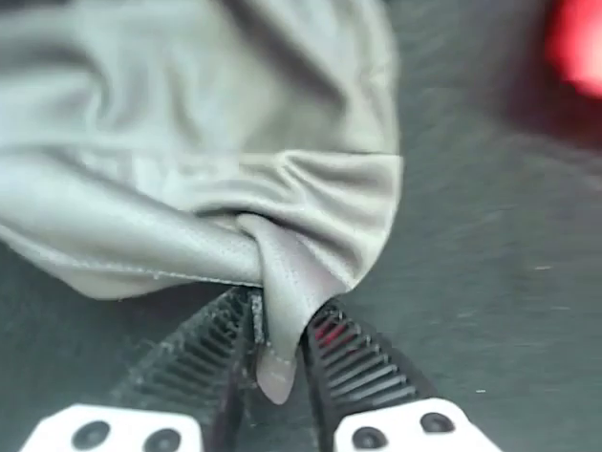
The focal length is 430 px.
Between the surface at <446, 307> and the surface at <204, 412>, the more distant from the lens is the surface at <446, 307>.
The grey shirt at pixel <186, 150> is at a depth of fourteen centimetres.
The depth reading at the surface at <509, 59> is sixteen centimetres.
